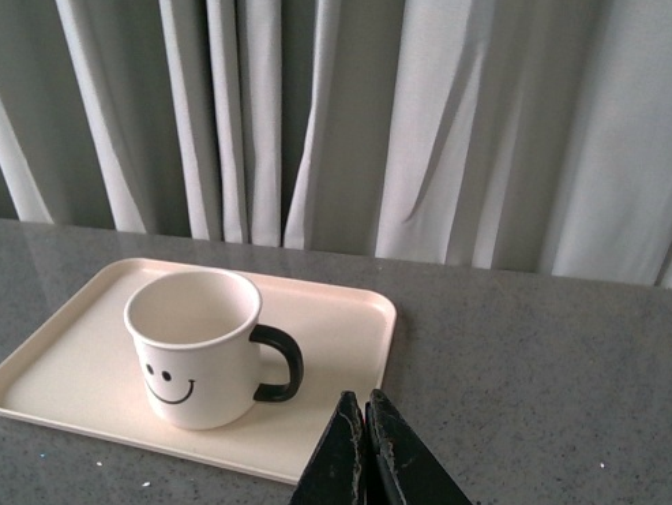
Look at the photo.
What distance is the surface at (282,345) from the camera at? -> 363 millimetres
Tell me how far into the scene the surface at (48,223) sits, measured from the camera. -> 678 millimetres
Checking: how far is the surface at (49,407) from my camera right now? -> 403 millimetres
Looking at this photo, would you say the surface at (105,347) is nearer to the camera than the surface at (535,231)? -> yes
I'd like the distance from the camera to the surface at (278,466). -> 361 millimetres
